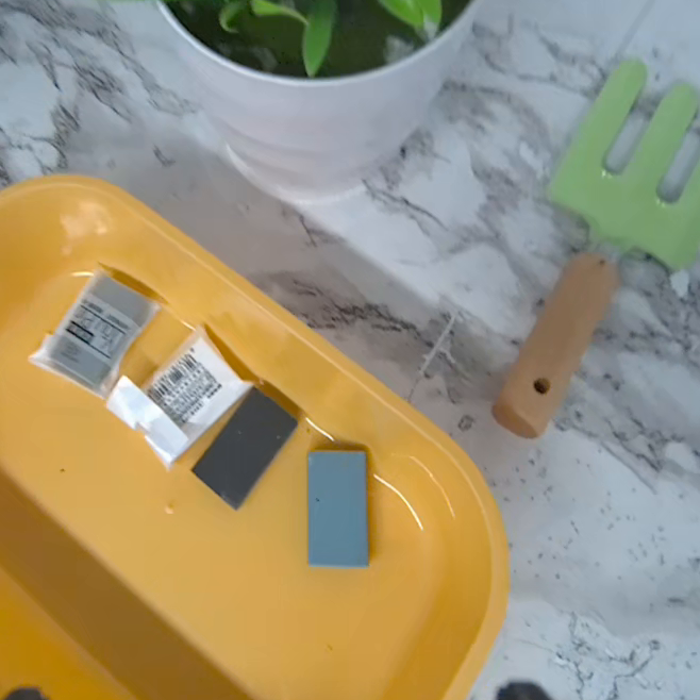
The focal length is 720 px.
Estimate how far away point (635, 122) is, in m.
0.35
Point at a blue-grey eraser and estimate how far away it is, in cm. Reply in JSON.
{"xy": [335, 468], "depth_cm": 30.3}
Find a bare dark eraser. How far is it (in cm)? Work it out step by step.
Position in the image: (250, 442)
Opposite edges: (213, 491), (276, 401)
Span in pixels = sqrt((276 - 213)**2 + (491 - 401)**2) = 110 px
Actual span ~ 4.5 cm
Depth = focal length * actual span / span in pixels = 720 * 4.5 / 110 = 29.5 cm
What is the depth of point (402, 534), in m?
0.30
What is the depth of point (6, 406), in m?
0.33
